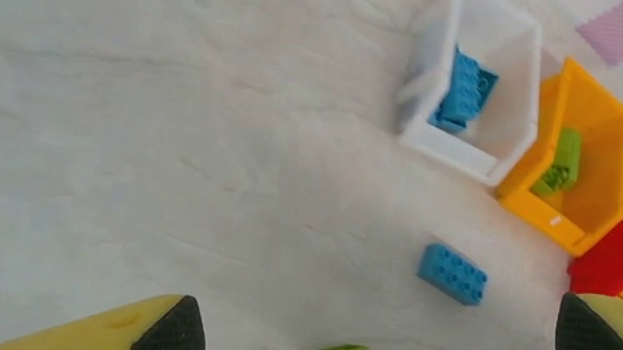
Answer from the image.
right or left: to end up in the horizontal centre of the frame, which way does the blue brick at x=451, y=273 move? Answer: left
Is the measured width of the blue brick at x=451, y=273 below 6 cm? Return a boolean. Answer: true
